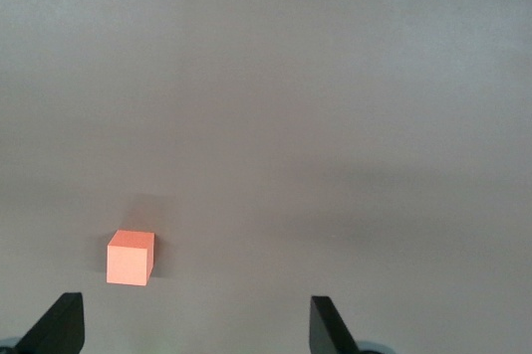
Q1. How far from the camera would you say the orange block is?
(A) 1.73 metres (B) 0.99 metres (C) 0.33 metres (D) 0.57 metres
A1. (D)

Q2. How wide is the orange block where the fingers would close on it?
(A) 0.29 metres (B) 0.07 metres (C) 0.14 metres
A2. (B)

